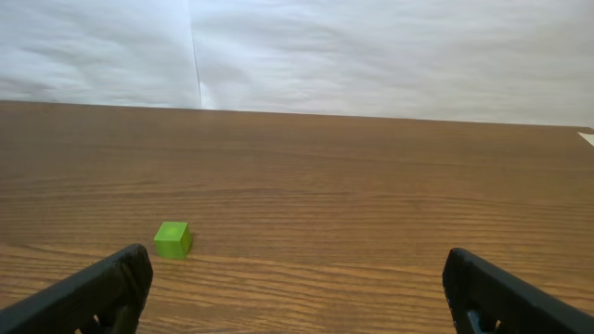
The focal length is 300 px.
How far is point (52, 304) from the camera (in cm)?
6.5
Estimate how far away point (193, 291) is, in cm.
27.9
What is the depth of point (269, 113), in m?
0.638
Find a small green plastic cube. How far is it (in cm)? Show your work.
Pixel: (174, 237)
Edges: (154, 240), (191, 240)
Apparent size = 191 − 154 = 37 px
True size ≈ 3.6 cm
Depth = focal length × true size ÷ apparent size = 300 × 3.6 ÷ 37 = 29.2 cm
